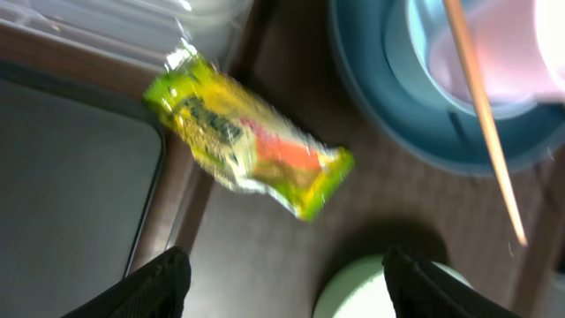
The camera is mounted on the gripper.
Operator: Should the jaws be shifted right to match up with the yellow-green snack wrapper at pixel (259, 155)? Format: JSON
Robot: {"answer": false}
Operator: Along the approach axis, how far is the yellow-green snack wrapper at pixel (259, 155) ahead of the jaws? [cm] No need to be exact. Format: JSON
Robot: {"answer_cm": 9}
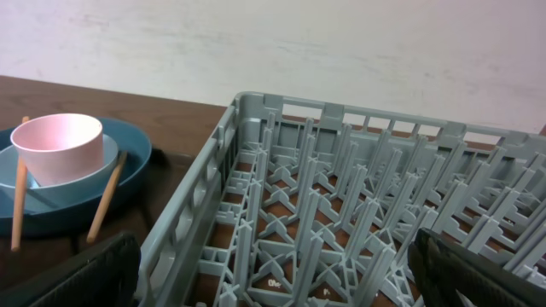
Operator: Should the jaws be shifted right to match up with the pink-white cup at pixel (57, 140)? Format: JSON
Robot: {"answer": false}
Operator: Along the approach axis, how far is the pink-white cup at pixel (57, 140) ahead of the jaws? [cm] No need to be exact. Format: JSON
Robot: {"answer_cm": 20}
